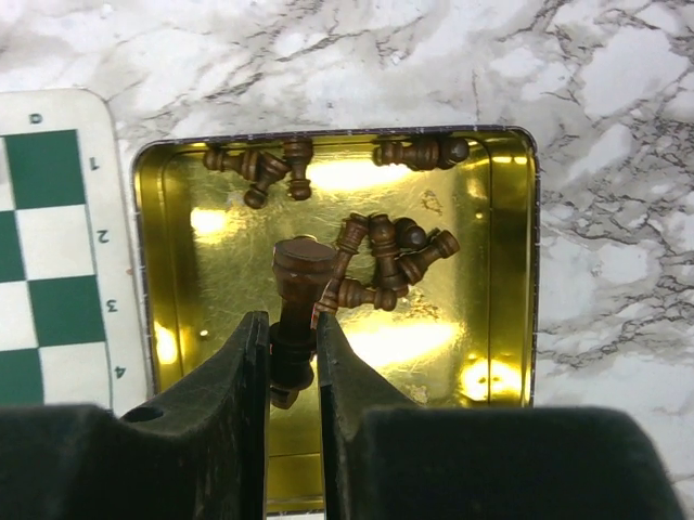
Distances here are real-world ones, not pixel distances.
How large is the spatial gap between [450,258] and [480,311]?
35 mm

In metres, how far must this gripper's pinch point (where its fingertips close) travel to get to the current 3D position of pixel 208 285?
0.112

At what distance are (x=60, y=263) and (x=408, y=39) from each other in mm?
214

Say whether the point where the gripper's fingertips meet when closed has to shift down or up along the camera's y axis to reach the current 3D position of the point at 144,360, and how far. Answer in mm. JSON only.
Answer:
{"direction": "down", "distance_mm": 35}

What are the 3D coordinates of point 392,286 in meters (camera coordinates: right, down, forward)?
(0.022, 0.013, 0.241)

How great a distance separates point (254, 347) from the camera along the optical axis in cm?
10.9

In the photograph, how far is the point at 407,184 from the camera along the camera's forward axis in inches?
9.81

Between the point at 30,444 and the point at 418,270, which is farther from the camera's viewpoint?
the point at 418,270

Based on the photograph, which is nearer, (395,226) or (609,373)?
(395,226)

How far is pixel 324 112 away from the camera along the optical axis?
24.1 centimetres

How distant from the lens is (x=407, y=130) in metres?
0.197

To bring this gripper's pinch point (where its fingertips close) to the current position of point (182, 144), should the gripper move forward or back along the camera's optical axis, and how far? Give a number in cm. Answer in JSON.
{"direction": "forward", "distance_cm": 3.9}

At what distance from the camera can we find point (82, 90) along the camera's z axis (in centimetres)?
22.4

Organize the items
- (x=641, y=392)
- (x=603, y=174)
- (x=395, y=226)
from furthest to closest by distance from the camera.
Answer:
1. (x=641, y=392)
2. (x=603, y=174)
3. (x=395, y=226)

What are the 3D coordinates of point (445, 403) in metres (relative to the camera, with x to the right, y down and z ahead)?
(0.055, 0.081, 0.270)

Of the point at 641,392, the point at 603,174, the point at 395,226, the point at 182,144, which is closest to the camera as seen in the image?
the point at 182,144

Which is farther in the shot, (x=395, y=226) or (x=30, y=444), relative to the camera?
(x=395, y=226)

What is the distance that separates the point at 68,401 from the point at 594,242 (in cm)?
30.3

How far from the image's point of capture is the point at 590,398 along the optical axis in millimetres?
286

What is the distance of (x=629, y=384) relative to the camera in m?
0.288

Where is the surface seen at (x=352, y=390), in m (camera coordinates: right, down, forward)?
(0.001, 0.023, 0.084)

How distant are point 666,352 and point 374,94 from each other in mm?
226

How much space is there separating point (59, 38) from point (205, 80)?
0.074 metres

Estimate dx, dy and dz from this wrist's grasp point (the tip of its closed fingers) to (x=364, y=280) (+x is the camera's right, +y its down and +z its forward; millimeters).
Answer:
(26, -9, 106)

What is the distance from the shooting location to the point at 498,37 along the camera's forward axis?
0.809 ft

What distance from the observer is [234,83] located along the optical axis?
0.767ft

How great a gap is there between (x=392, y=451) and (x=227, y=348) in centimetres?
8.2
